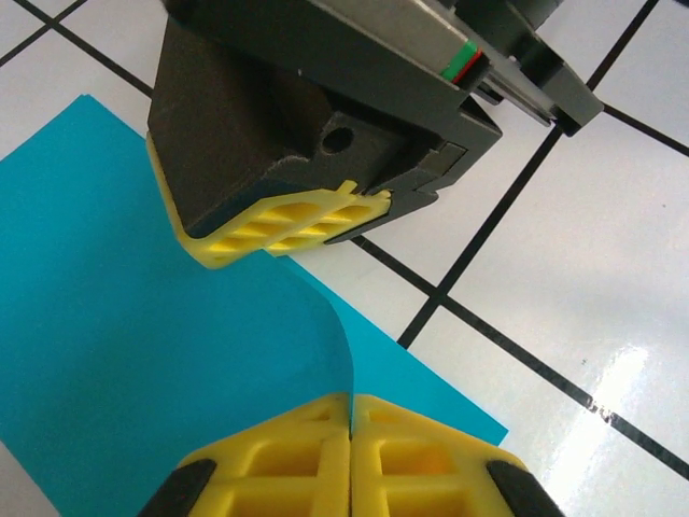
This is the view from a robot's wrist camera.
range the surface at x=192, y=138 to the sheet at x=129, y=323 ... 8 centimeters
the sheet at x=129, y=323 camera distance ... 14 centimeters
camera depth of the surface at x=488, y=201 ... 15 centimeters
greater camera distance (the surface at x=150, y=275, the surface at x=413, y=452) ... the surface at x=150, y=275
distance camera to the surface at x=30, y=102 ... 17 centimeters
